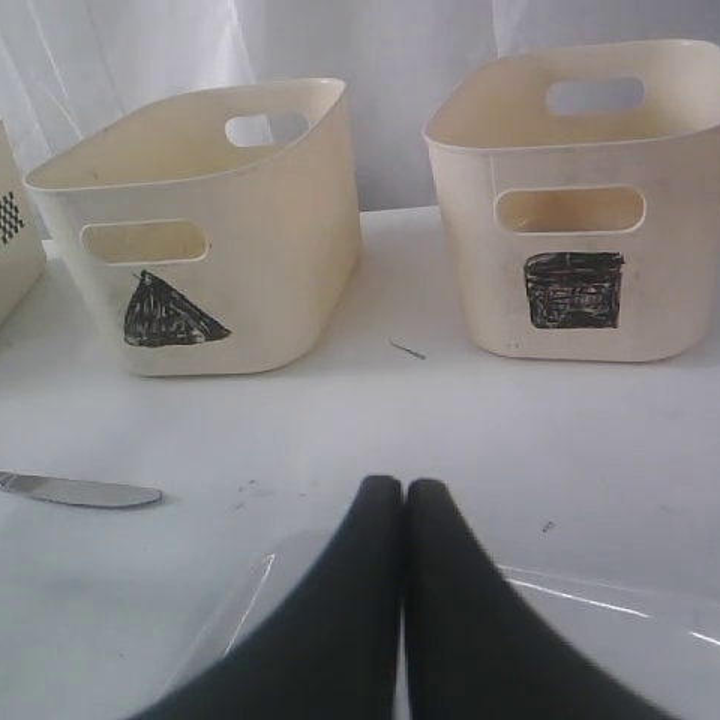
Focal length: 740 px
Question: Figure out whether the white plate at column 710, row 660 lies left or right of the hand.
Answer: It's right for the white plate at column 710, row 660.

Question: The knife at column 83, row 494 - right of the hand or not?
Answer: no

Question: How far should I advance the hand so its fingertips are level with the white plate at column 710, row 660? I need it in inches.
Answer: 5.5 in from the fingertips.

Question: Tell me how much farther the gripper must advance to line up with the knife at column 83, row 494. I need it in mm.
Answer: About 310 mm along the axis.

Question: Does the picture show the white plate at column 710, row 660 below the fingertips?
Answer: Yes.

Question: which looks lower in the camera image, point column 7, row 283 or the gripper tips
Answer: In the camera image, the gripper tips appear lower than point column 7, row 283.

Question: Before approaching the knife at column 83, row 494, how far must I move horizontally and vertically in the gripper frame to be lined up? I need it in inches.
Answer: It's 7.9 in left and 7.4 in down in the gripper's frame.

